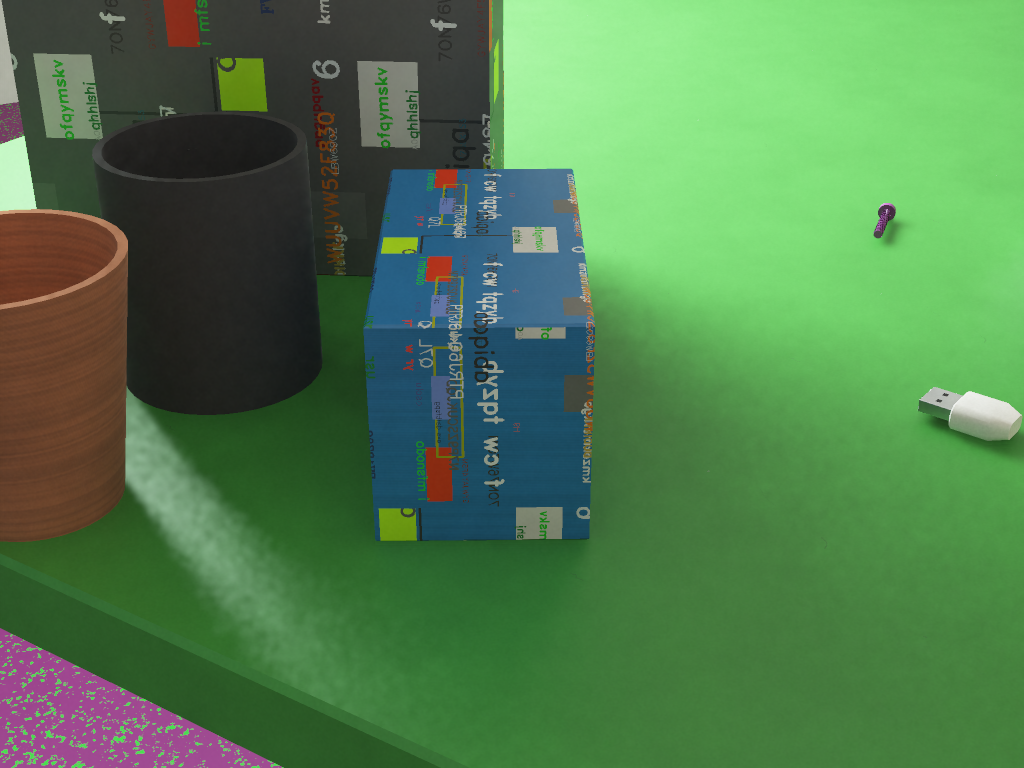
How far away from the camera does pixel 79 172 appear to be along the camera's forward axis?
0.59 m

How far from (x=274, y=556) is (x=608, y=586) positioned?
98mm

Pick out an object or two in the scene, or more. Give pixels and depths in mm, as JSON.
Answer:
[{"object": "USB stick", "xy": [972, 414], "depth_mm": 480}, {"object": "mug", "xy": [214, 259], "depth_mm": 472}]

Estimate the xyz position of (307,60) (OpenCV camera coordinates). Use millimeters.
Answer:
(-78, -123, 556)

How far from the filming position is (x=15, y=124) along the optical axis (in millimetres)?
2665

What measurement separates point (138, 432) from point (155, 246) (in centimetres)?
6.4

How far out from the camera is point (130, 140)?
1.658ft

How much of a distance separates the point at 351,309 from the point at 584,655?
22.7cm

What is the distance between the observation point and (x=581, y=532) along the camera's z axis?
43.0 centimetres

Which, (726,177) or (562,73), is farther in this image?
(562,73)

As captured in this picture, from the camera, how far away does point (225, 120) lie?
1.700 ft

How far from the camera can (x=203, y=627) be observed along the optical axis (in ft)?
1.30

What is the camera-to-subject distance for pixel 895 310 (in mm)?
569

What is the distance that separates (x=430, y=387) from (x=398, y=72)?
0.630ft

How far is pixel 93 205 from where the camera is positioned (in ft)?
1.95

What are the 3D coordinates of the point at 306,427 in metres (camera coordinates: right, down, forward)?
(-0.069, 0.015, 0.491)

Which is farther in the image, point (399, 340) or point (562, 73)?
point (562, 73)

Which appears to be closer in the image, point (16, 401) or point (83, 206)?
point (16, 401)
